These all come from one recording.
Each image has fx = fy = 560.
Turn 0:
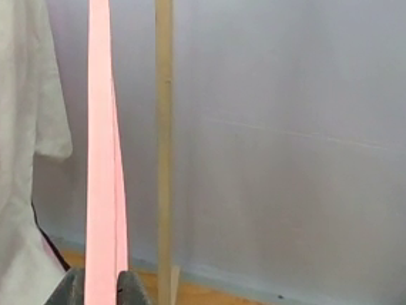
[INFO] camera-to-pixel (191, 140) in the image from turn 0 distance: 70.3 cm
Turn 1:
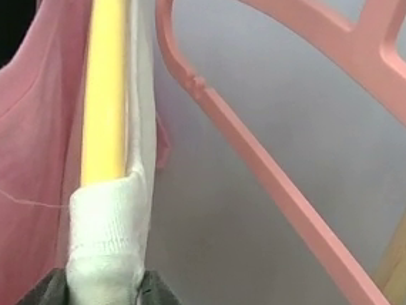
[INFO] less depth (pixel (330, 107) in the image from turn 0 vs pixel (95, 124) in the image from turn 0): pixel (95, 124) in the image from turn 0
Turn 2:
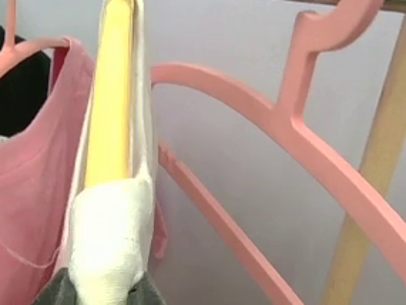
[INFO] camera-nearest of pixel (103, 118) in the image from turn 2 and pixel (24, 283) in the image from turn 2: pixel (103, 118) in the image from turn 2
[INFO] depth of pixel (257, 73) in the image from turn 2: 50.0 cm
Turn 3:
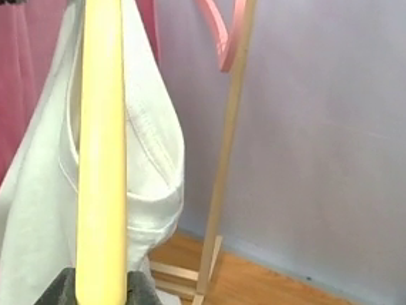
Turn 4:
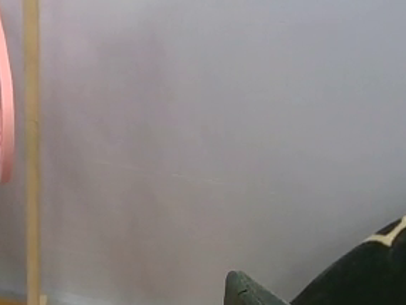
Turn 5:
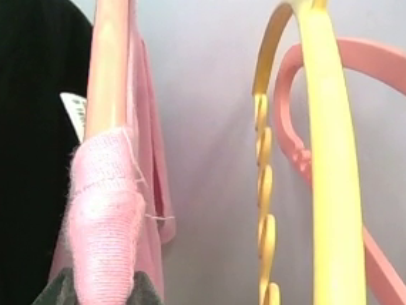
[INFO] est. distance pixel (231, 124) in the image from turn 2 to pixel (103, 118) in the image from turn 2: 37.4 cm
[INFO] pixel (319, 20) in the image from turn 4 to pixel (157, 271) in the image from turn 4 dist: 38.9 cm
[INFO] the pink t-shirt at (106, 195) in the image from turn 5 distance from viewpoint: 12.7 cm
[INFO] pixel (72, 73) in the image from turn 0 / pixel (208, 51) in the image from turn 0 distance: 19.1 cm
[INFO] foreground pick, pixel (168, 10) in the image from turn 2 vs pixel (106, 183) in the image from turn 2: pixel (106, 183) in the image from turn 2
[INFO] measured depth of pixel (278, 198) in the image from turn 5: 49.1 cm
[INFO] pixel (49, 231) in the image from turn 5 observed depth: 29.5 cm
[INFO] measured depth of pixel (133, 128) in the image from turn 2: 16.1 cm
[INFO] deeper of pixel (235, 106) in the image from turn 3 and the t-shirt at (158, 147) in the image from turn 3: pixel (235, 106) in the image from turn 3
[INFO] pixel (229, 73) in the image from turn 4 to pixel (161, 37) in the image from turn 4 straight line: 8.7 cm
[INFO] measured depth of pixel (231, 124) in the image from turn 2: 52.5 cm
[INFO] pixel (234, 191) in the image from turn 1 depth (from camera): 56.3 cm
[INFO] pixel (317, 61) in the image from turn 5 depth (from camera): 18.4 cm
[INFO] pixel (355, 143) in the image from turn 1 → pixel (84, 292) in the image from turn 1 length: 37.9 cm
